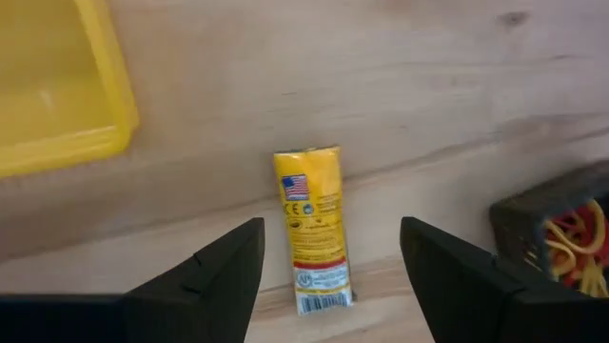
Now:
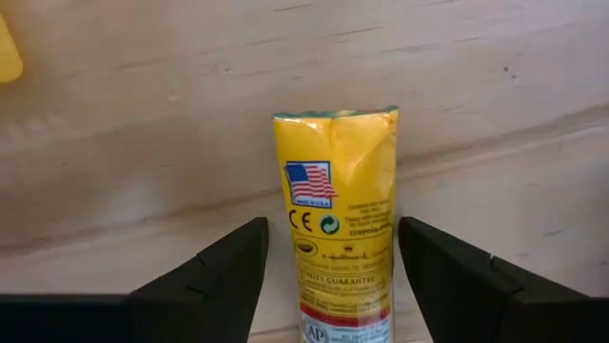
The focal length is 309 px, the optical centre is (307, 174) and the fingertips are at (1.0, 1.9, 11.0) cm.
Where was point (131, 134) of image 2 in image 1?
[194, 160]
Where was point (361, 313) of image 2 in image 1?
[329, 260]
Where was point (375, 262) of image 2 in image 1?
[334, 228]
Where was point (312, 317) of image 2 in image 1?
[301, 268]
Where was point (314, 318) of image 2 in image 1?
[302, 268]
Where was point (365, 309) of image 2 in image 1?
[331, 257]
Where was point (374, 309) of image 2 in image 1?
[336, 257]
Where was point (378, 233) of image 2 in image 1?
[335, 211]
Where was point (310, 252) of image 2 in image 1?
[298, 227]
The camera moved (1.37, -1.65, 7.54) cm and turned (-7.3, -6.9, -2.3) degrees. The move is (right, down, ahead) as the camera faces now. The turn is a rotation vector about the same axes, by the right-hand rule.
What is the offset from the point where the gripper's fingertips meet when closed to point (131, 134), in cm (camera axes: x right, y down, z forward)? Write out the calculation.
In image 1: (194, 160)
Lens distortion: small
With the camera's turn undone = (194, 160) rotated by (7.3, 6.9, 2.3) degrees = (235, 118)
Disparity in x = 235 − 131 = 104 px
Pixels from centre = 235 − 307 = -72 px
Depth = (focal length × move right − pixels from centre × move ahead) ÷ disparity = (309 × 1.37 − (-72) × 7.54) ÷ 104 = (423.33 − (-542.88)) ÷ 104 = 966.21 ÷ 104 = 9.3 cm
Right of the camera = (x − centre x) × depth ÷ focal length = (131 − 307) × 9.3 ÷ 309 = -5.3 cm
Down from the camera = (y − centre y) × depth ÷ focal length = (134 − 174) × 9.3 ÷ 309 = -1.2 cm
Offset = (right, down, depth) − fingertips = (-5.3, -1.2, 9.3) − (1.0, 1.9, 11.0) = (-6.3, -3.1, -1.7) cm
Between the fingers? no
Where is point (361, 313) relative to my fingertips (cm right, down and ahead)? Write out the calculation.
In image 1: (329, 260)
Lens distortion: small
With the camera's turn undone = (329, 260) rotated by (7.3, 6.9, 2.3) degrees = (363, 221)
Disparity in y = 221 − 313 = -92 px
Pixels from centre = 221 − 174 = 47 px
Depth = (focal length × move down − pixels from centre × move ahead) ÷ disparity = (309 × (-1.65) − 47 × 7.54) ÷ (-92) = (-509.85 − 354.38) ÷ (-92) = -864.23 ÷ (-92) = 9.4 cm
Right of the camera = (x − centre x) × depth ÷ focal length = (361 − 307) × 9.4 ÷ 309 = 1.6 cm
Down from the camera = (y − centre y) × depth ÷ focal length = (313 − 174) × 9.4 ÷ 309 = 4.2 cm
Offset = (right, down, depth) − fingertips = (1.6, 4.2, 9.4) − (1.0, 1.9, 11.0) = (0.6, 2.3, -1.6) cm
Between the fingers? maybe
